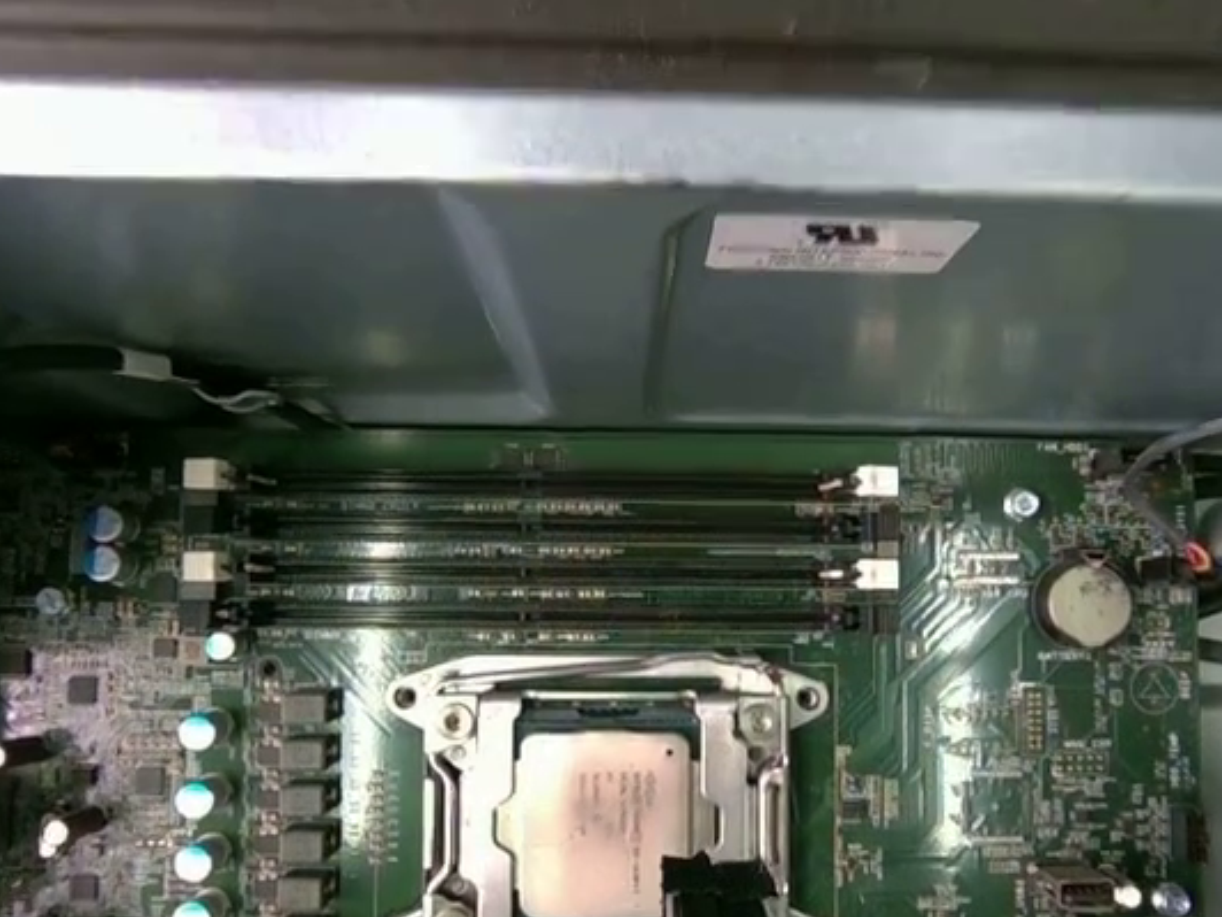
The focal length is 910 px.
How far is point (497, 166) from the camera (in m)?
0.068
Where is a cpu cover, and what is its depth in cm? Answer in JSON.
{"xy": [763, 787], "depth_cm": 20.7}
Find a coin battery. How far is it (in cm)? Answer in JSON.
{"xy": [1085, 598], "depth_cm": 21.3}
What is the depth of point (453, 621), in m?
0.211
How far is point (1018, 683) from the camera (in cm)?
21.7
